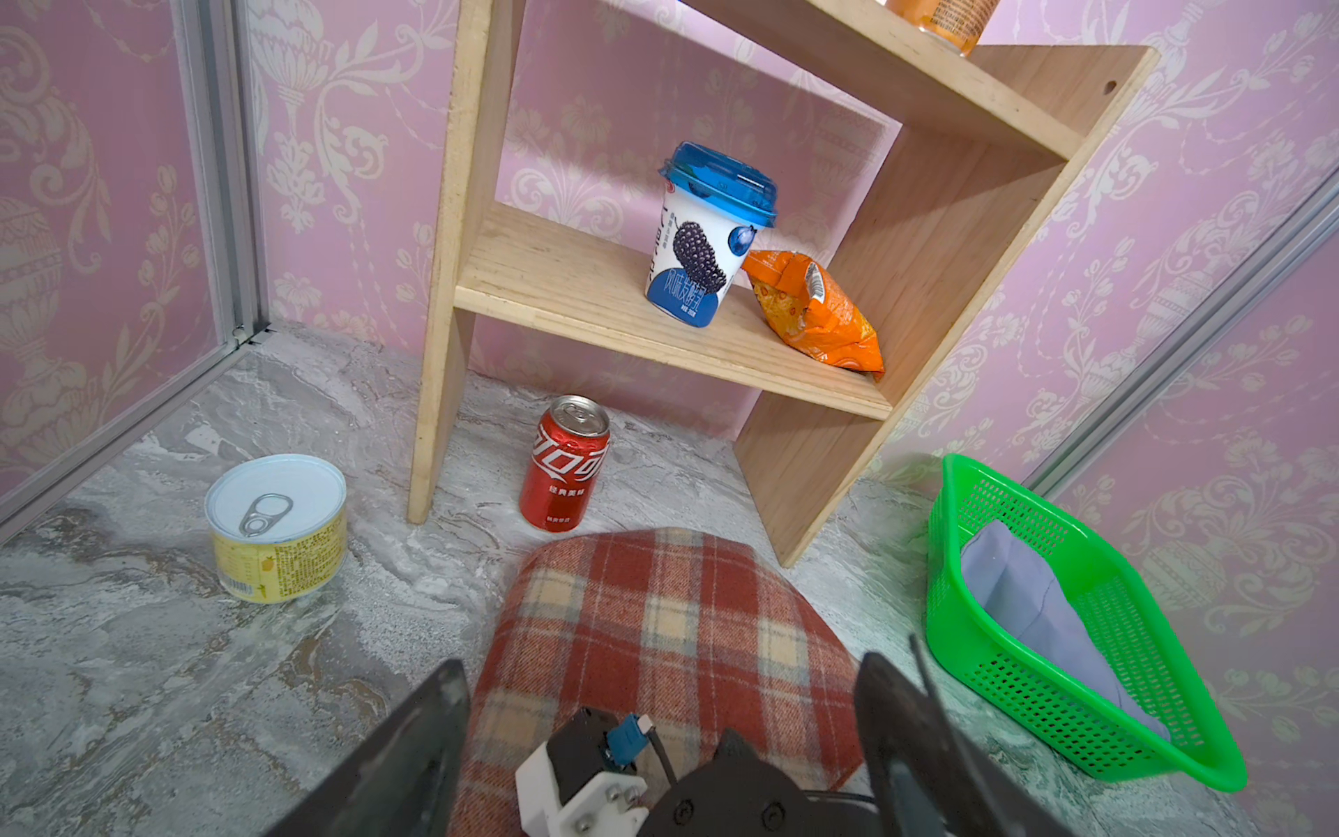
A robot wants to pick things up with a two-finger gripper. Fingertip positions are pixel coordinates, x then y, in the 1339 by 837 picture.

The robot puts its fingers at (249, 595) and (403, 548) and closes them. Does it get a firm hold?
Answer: No

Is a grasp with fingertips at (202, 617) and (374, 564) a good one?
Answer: No

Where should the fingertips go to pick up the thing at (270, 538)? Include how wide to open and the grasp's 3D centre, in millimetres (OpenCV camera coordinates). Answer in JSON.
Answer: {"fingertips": [[195, 543], [358, 514]], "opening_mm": 90, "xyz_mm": [-271, 78, 333]}

